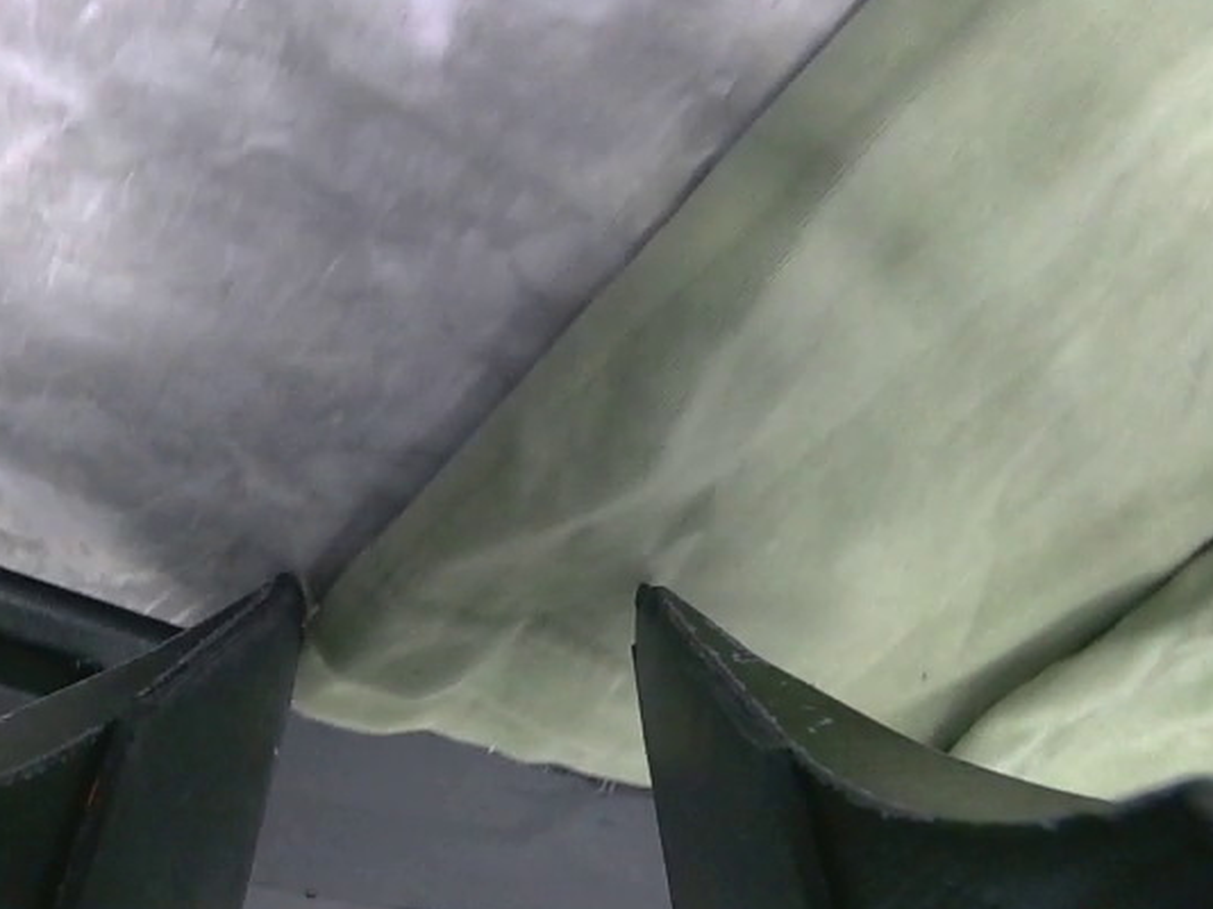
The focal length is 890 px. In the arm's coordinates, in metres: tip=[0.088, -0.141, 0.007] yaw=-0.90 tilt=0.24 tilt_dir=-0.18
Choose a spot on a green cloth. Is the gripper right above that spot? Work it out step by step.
Green cloth: at (893, 407)
Going straight down, the gripper lands at: (459, 593)
Gap right in the picture ≈ 0.069 m
Gap up in the picture ≈ 0.029 m
Picture right, in the arm's axes = (cos(yaw), sin(yaw)) = (cos(-0.90), sin(-0.90)) = (0.622, -0.783)
Picture up, in the arm's axes = (-sin(yaw), cos(yaw)) = (0.783, 0.622)
Move = gap right × picture right + gap up × picture up = 0.069 × (0.622, -0.783) + 0.029 × (0.783, 0.622) = (0.066, -0.036) m
Goal = tip + move = (0.088, -0.141) + (0.066, -0.036) = (0.154, -0.177) m
Length of the move = √(0.066² + (-0.036)²) = 0.075 m
Lined up (within 0.02 m)? 0.075 ≥ 0.02, so no
